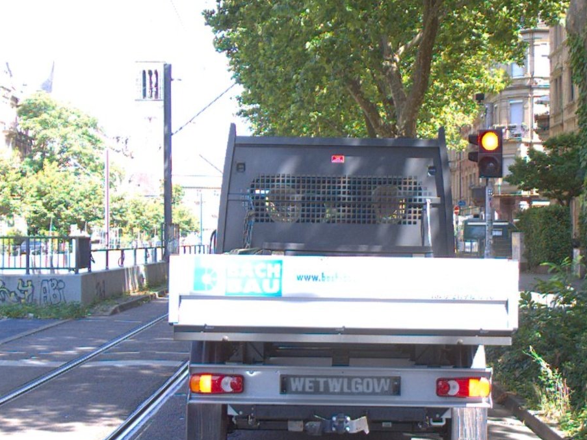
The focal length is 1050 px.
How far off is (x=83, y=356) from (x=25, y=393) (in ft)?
10.4

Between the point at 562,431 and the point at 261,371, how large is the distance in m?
2.68

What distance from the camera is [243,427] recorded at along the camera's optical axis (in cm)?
744

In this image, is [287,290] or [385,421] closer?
[287,290]

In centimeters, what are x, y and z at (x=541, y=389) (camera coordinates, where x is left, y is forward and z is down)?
(-219, 921, 143)

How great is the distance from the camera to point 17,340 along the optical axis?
15681mm

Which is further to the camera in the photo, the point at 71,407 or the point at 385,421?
the point at 71,407

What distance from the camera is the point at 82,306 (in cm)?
2070

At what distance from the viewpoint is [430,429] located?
7.29 metres

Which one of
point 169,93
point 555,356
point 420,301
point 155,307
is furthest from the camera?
point 169,93

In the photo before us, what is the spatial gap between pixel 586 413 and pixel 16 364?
7477 millimetres

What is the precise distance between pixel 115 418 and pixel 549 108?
58692 millimetres

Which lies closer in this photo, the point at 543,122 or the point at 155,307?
the point at 155,307

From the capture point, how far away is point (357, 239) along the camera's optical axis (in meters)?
8.63

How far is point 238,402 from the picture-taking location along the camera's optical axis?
6567 millimetres

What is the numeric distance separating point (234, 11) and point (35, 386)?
66.7 ft

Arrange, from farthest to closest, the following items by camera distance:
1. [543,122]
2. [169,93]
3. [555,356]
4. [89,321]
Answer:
[543,122] > [169,93] > [89,321] > [555,356]

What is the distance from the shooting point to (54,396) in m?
10.2

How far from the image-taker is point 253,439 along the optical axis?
8016 mm

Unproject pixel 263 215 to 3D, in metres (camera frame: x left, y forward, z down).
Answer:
(0.24, 8.60, -0.03)

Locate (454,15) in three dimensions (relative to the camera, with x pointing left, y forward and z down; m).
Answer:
(-4.75, 30.91, -5.73)

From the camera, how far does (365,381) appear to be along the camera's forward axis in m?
6.64

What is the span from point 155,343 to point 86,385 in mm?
4566
